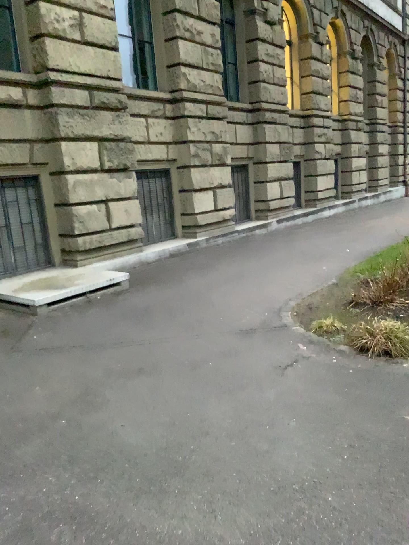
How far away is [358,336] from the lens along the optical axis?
13.1 ft

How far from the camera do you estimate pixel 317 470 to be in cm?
234

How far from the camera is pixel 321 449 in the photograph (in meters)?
2.52

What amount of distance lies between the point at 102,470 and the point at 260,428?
3.13ft

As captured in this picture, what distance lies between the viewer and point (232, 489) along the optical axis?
2.25 metres

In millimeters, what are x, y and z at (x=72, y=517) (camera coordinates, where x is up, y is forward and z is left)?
(-1178, 2127, 615)

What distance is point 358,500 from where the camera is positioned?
6.95 feet

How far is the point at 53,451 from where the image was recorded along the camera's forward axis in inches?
105

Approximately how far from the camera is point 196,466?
2.45m

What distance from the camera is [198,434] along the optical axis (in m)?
2.75

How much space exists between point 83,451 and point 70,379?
1080mm

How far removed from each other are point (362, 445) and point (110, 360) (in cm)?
224

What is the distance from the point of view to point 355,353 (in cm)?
381

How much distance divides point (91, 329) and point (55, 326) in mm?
442

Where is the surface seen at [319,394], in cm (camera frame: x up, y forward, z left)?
(-88, 314, -80)

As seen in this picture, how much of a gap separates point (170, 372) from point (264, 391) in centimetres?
81

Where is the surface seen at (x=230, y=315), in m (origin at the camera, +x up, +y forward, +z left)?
(-0.52, 4.88, -0.29)
